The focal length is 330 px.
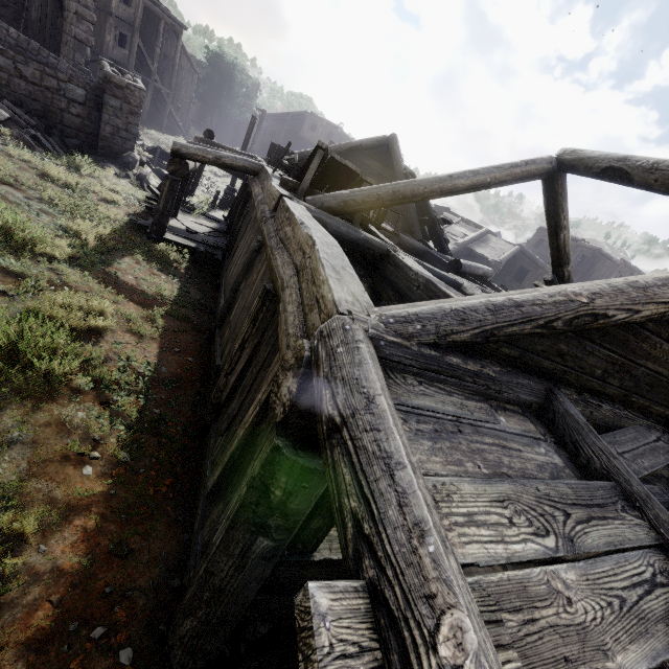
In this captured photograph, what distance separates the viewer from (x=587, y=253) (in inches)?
1101

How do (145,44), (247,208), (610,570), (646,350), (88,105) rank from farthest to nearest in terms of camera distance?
(145,44) > (88,105) > (247,208) > (646,350) > (610,570)

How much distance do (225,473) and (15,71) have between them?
52.6 ft

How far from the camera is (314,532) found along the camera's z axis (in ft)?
9.49

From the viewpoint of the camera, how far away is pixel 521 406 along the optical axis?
9.59 feet

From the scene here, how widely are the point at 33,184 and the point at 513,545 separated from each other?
1179cm

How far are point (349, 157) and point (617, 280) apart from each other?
14.0 metres

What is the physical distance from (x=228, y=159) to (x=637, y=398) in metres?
10.2

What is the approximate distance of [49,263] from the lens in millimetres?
6449

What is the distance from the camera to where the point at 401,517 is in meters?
1.29

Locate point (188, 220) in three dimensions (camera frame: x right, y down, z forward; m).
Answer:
(-5.45, -4.27, 12.49)

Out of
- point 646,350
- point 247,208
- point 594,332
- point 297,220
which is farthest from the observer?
point 247,208

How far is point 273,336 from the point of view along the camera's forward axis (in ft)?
11.8

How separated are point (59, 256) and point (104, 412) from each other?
166 inches

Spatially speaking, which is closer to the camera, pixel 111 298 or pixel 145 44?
pixel 111 298

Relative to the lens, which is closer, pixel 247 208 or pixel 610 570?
pixel 610 570

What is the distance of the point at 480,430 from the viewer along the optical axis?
2311 mm

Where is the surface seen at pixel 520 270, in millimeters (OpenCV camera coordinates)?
(13512, -4682, 24359)

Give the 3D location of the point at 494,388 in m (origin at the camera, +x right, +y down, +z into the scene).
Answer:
(1.30, 0.44, 2.71)

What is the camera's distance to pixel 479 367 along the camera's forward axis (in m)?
2.65

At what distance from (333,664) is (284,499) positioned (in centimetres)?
134

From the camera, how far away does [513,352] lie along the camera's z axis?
2.79 meters

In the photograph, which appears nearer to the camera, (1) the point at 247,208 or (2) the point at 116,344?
(2) the point at 116,344
